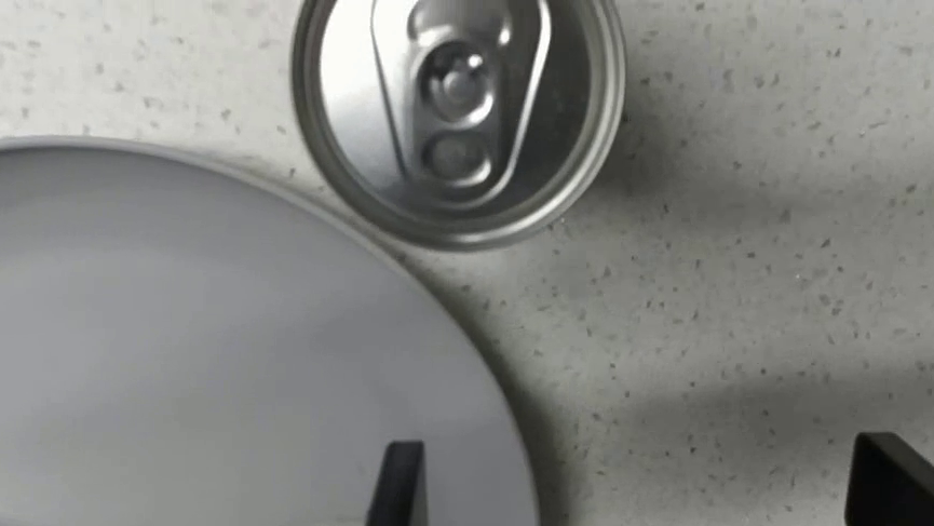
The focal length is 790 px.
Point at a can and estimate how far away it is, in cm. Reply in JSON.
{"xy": [461, 93], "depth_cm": 12.7}
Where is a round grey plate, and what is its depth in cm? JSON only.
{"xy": [120, 360], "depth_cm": 25.0}
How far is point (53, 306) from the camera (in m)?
0.243
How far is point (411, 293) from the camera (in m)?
0.239
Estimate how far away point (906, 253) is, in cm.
24.6
